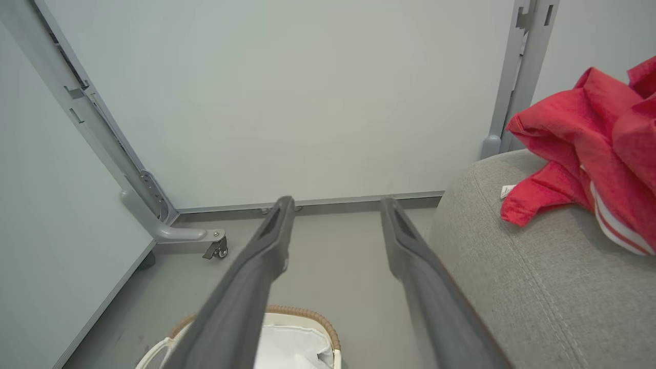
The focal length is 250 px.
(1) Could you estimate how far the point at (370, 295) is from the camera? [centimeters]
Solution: approx. 55.8 cm
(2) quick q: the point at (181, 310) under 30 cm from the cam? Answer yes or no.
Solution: no
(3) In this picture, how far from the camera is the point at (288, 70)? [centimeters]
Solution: approx. 54.3 cm
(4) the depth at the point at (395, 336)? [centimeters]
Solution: approx. 48.1 cm
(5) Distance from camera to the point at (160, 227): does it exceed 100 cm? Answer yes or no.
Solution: no
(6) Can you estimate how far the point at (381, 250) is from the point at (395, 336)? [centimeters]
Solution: approx. 21.2 cm
